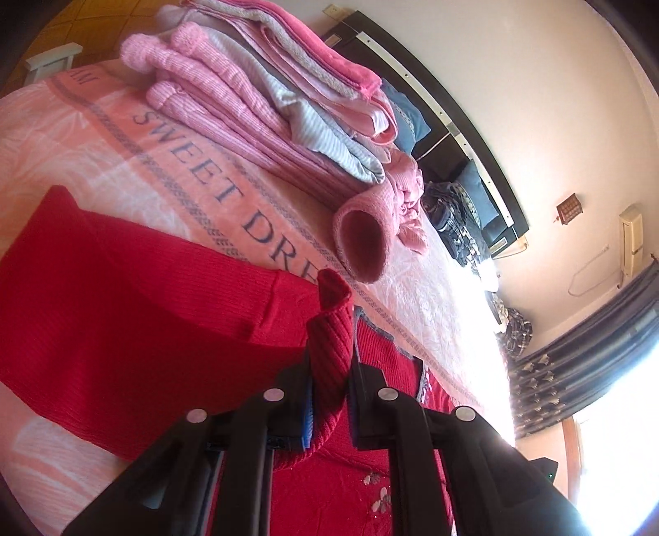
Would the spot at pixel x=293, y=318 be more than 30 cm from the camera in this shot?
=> No
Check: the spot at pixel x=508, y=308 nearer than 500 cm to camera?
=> Yes
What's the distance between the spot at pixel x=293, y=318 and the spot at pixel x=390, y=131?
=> 28.0 cm
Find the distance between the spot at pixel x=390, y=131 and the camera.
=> 30.2 cm
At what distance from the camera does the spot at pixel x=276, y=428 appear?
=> 6.2 cm
